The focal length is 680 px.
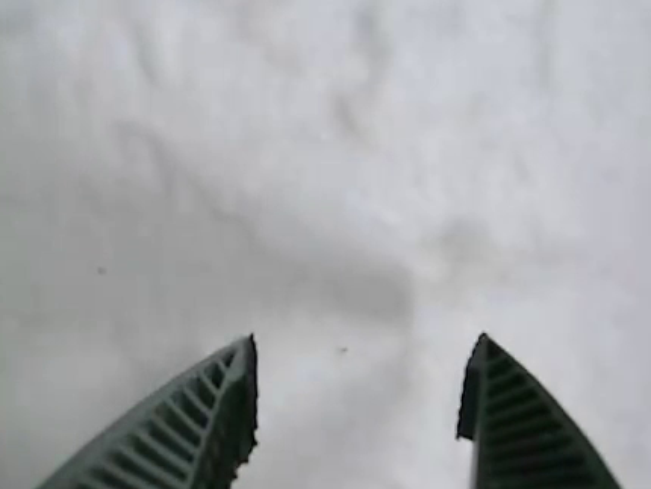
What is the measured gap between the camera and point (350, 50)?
0.130 metres

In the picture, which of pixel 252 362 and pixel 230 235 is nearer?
pixel 252 362

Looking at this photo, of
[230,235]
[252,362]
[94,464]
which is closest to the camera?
[94,464]

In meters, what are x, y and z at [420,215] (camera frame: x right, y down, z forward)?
(0.019, -0.006, 0.136)

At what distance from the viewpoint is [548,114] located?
0.131m

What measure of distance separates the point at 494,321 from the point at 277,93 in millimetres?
63

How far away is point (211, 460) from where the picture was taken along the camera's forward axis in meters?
0.097

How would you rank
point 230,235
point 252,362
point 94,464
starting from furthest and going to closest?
point 230,235 → point 252,362 → point 94,464

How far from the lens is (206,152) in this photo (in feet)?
0.446

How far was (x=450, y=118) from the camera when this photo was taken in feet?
0.433

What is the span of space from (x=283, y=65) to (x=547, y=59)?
4.9 centimetres

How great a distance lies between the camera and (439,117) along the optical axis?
0.132m

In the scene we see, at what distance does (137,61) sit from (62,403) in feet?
0.250

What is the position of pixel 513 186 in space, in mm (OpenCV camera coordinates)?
(36, -11, 134)

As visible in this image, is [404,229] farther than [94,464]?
Yes

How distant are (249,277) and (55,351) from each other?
4.6cm

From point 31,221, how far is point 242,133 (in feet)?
0.160

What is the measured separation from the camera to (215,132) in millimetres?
135

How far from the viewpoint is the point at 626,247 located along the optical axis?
135 mm

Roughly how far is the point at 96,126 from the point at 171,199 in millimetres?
21

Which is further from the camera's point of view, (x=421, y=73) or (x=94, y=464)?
(x=421, y=73)

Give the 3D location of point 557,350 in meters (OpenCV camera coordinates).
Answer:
(0.047, 0.021, 0.141)

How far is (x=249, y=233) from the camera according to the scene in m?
0.139
